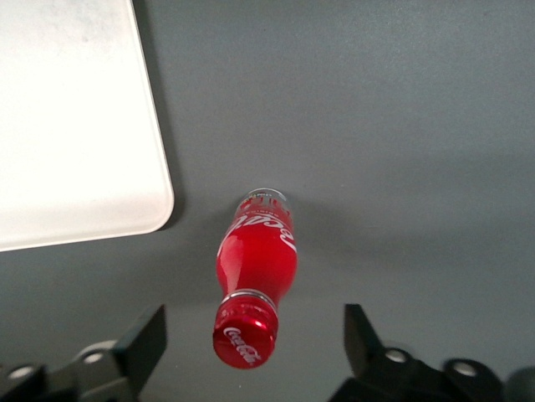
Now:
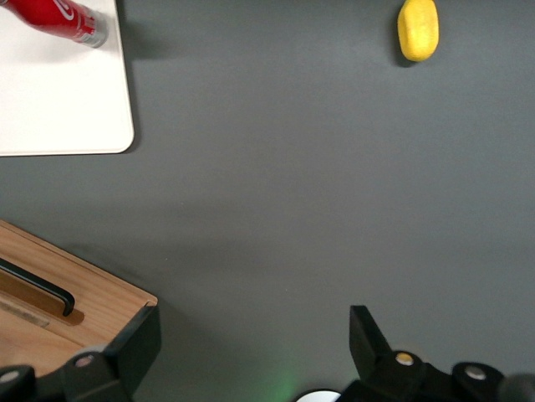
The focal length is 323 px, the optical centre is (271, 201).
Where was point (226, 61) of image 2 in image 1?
[335, 51]
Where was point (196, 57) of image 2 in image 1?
[280, 49]
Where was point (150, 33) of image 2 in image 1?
[191, 15]
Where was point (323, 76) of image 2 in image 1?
[509, 61]
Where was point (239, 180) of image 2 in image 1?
[361, 254]
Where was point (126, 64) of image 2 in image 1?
[152, 75]
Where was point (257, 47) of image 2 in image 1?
[391, 20]
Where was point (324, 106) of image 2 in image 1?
[510, 114]
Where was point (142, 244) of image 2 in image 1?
[200, 369]
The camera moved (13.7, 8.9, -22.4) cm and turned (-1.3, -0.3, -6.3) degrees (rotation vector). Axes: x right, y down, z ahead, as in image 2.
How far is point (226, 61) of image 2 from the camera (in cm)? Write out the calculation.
Match in image 1: (335, 51)
Lens distortion: small
With the camera's turn undone = (335, 51) rotated by (1.3, 0.3, 6.3) degrees = (354, 50)
Disparity in x = 354 − 226 = 128 px
Pixels from centre = 354 − 271 = 83 px
Depth = (focal length × move right − pixels from centre × move ahead) / disparity = (323 × 13.7 − 83 × (-22.4)) / 128 = (4425.1 − (-1859.2)) / 128 = 6284.3 / 128 = 49.1 cm
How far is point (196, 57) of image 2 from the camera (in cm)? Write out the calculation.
Match in image 1: (280, 49)
Lens distortion: small
With the camera's turn undone = (280, 49) rotated by (1.3, 0.3, 6.3) degrees = (299, 42)
Disparity in x = 299 − 196 = 103 px
Pixels from centre = 299 − 271 = 28 px
Depth = (focal length × move right − pixels from centre × move ahead) / disparity = (323 × 13.7 − 28 × (-22.4)) / 103 = (4425.1 − (-627.2)) / 103 = 5052.3 / 103 = 49.1 cm
